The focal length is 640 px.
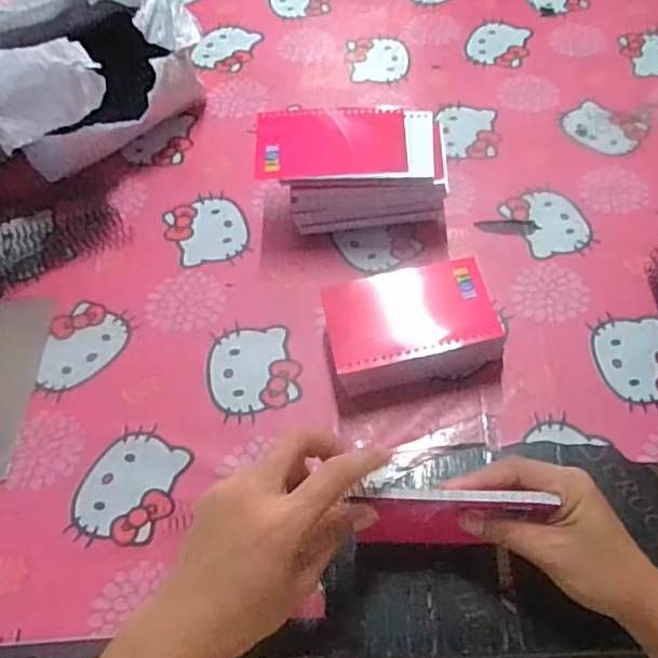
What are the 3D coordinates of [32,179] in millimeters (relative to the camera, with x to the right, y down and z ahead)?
(-292, -150, 688)

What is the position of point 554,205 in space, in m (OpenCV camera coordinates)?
(0.219, -0.120, 0.599)

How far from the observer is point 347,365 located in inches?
19.11

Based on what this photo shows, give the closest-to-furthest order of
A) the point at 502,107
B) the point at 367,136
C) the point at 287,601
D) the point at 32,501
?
the point at 287,601, the point at 32,501, the point at 367,136, the point at 502,107

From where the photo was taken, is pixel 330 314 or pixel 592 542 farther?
pixel 330 314

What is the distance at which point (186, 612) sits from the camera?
0.345m

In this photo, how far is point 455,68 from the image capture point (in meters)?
0.716

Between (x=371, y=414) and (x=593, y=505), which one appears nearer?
(x=593, y=505)

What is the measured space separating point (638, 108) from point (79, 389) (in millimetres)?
618

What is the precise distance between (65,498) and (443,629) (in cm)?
29.1

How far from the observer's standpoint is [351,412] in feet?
1.681

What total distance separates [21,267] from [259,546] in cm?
40.8

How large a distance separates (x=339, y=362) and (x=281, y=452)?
128 millimetres

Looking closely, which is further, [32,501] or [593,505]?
[32,501]

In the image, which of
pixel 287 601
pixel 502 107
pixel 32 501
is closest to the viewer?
pixel 287 601

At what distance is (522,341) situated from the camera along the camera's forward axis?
0.525 metres

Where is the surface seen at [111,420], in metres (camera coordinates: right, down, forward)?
(-0.168, 0.072, 0.533)

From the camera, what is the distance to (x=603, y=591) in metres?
0.364

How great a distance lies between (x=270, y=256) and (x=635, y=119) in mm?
415

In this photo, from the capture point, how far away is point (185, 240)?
2.045 feet

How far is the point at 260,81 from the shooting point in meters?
0.736

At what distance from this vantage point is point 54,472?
20.36 inches

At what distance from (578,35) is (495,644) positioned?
0.667 meters
